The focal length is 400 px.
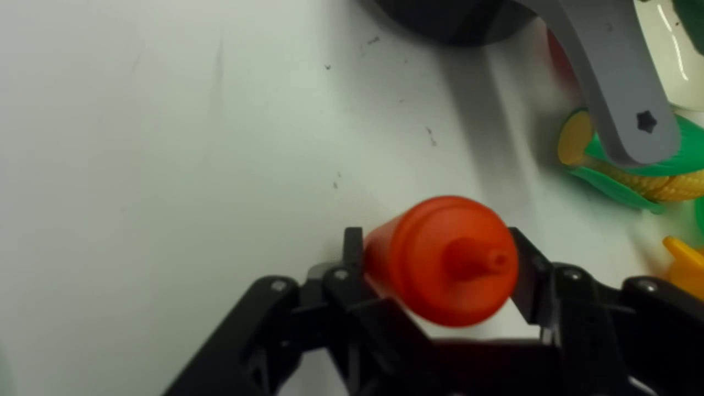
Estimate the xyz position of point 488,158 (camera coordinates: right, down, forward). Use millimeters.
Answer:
(68, -20, 205)

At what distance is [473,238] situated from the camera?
0.122 m

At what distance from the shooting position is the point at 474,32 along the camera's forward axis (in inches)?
7.52

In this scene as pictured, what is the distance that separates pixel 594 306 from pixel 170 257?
159 millimetres

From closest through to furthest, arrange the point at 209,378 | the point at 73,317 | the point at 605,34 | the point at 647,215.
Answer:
the point at 209,378
the point at 605,34
the point at 73,317
the point at 647,215

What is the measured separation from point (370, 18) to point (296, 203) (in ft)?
0.327

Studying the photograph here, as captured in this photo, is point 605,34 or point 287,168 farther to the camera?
point 287,168

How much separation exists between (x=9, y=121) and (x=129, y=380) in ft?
0.397

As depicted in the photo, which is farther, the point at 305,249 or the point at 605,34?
the point at 305,249

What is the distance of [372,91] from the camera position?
19.8cm

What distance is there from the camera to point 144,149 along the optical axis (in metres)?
0.179

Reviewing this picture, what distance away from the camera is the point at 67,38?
0.179m

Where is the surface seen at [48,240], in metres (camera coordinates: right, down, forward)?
(-0.129, 0.017, 0.170)

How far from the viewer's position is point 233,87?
0.616ft

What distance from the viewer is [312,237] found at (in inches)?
7.35

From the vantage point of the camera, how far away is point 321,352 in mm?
182

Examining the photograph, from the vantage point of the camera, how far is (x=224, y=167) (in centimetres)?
18.4

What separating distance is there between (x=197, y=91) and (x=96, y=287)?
95mm

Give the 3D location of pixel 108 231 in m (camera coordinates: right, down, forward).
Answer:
(-0.105, 0.014, 0.174)

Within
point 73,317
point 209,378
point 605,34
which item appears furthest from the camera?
point 73,317

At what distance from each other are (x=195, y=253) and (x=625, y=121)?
17.6cm

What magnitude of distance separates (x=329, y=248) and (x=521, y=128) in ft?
0.383

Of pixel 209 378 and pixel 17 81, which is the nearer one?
pixel 209 378
